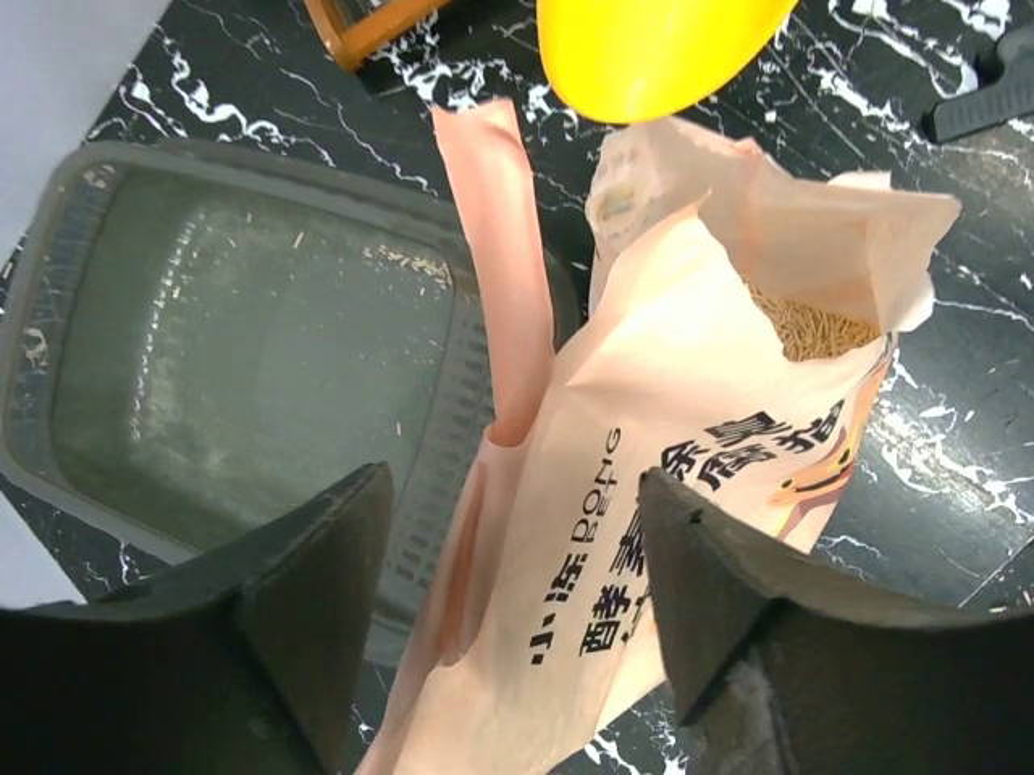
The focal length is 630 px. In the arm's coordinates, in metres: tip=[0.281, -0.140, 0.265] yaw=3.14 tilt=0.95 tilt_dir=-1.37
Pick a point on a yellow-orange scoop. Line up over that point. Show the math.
Yellow-orange scoop: at (626, 60)
Where the gripper would land: (511, 475)
Error right in the picture ≈ 0.030 m
Error up in the picture ≈ 0.088 m
Picture right, in the arm's axes = (cos(yaw), sin(yaw)) = (cos(3.14), sin(3.14)) = (-1.000, 0.002)
Picture up, in the arm's axes = (-sin(yaw), cos(yaw)) = (-0.002, -1.000)
Move = error right × picture right + error up × picture up = 0.030 × (-1.000, 0.002) + 0.088 × (-0.002, -1.000) = (-0.030, -0.088) m
New position = tip + move = (0.281, -0.140) + (-0.030, -0.088) = (0.251, -0.228) m
Length of the move = √((-0.030)² + (-0.088)²) = 0.093 m
Lined up before moving (within 0.02 m)? 0.093 ≥ 0.02, so no
